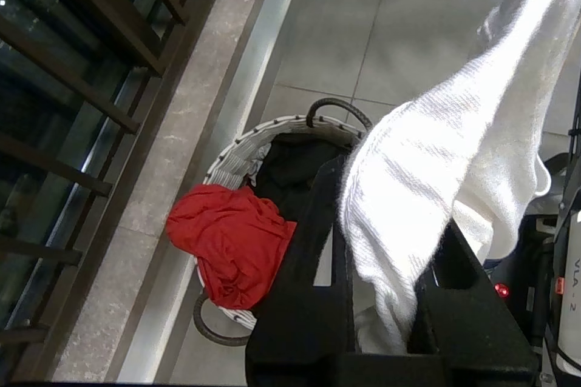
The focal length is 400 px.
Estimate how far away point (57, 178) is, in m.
0.68
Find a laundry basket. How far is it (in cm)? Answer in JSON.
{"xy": [227, 171], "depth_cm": 75.6}
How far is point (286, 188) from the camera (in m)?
0.71
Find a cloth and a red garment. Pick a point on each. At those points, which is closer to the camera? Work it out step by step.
Cloth: at (300, 151), depth: about 71.9 cm
Red garment: at (227, 227), depth: about 65.4 cm
Depths: 65.4 < 71.9
Closer: red garment
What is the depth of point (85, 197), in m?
0.73
